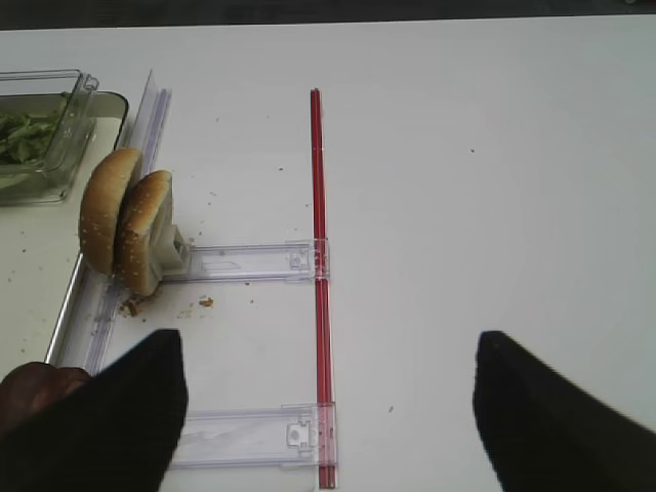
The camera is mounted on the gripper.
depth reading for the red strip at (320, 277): 0.404 meters
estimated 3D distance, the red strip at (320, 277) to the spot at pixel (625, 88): 0.415 meters
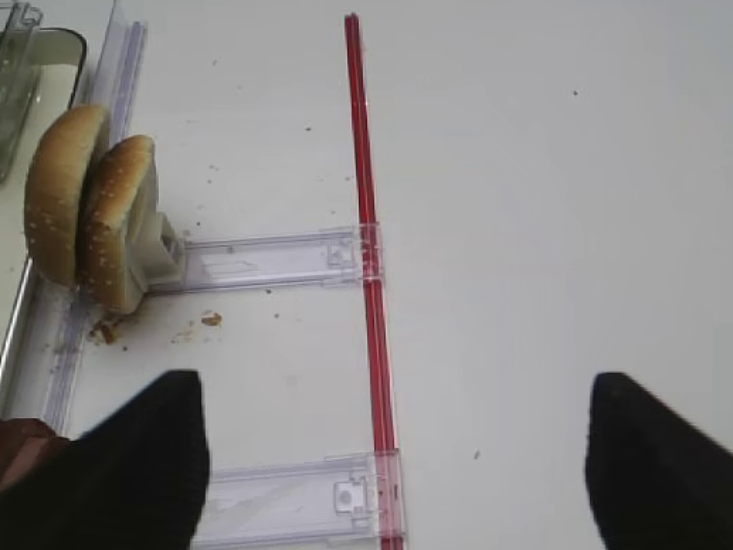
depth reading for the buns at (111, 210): 0.328 meters
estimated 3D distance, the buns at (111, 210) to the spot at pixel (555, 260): 0.242 meters
